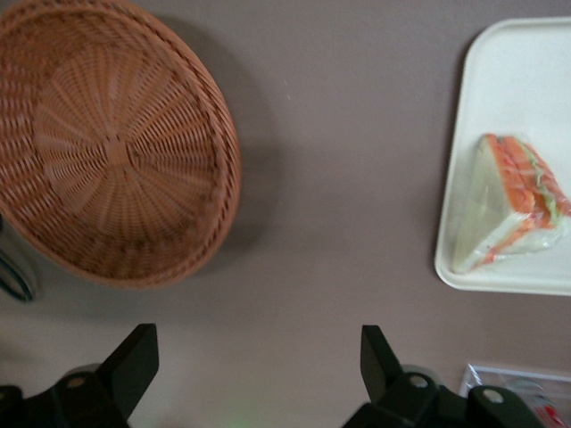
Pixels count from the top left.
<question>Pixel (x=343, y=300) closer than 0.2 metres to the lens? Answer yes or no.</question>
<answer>No</answer>
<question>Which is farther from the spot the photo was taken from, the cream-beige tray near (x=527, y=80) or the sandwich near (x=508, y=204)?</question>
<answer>the cream-beige tray</answer>
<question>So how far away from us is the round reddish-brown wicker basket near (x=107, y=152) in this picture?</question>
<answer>Depth: 0.382 metres.</answer>
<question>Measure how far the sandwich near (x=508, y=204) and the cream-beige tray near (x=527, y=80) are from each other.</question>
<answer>approx 0.138 metres</answer>
